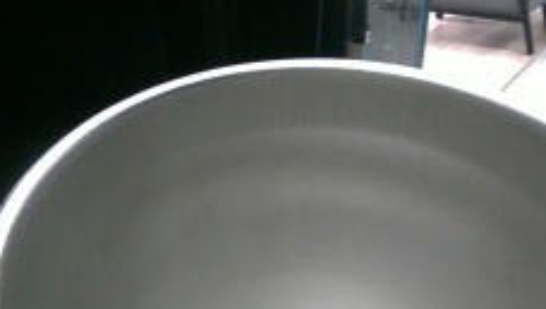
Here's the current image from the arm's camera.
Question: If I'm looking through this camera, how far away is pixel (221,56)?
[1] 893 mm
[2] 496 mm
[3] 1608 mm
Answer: 3

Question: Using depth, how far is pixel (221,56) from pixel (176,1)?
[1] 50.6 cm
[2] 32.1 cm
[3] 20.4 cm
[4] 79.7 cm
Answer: 3

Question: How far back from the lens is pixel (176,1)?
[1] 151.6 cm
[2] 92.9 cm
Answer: 1

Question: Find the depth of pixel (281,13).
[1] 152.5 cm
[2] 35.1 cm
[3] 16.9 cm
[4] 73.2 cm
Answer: 1

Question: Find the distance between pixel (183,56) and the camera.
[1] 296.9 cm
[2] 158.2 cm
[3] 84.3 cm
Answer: 2

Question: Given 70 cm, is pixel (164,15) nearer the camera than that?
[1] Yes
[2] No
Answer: 2

